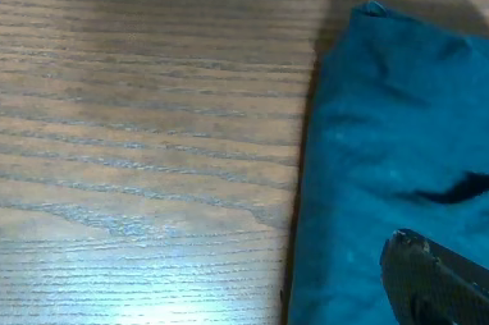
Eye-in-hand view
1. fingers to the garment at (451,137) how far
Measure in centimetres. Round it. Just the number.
17
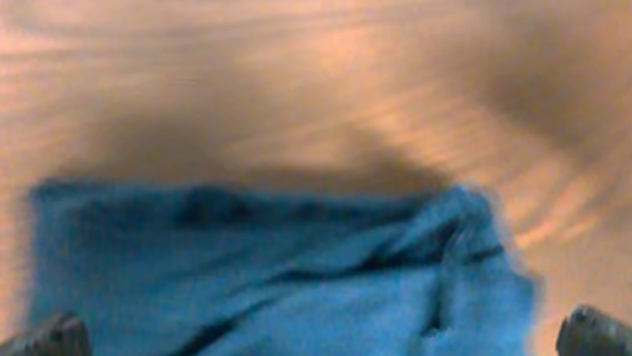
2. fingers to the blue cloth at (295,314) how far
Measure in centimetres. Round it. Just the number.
17
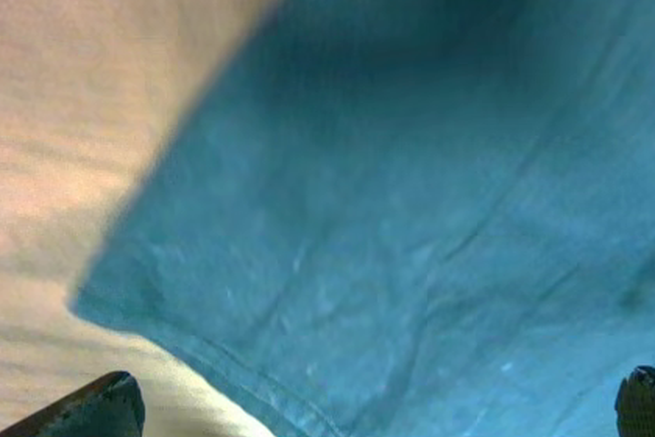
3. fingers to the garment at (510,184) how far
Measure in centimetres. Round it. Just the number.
14
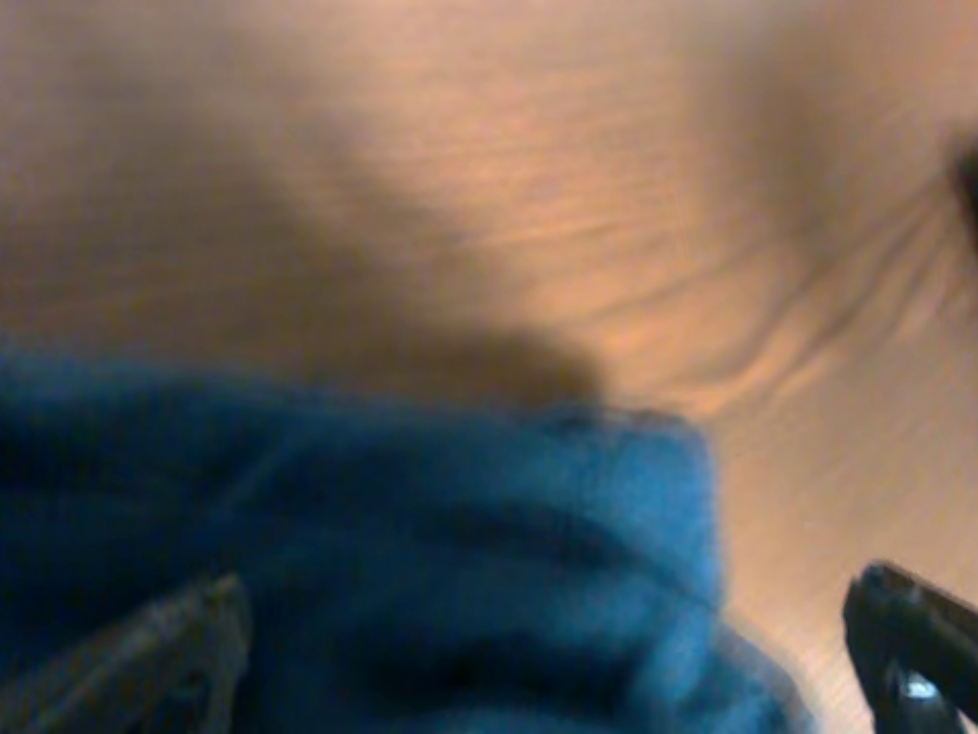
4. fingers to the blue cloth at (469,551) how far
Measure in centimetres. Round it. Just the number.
5
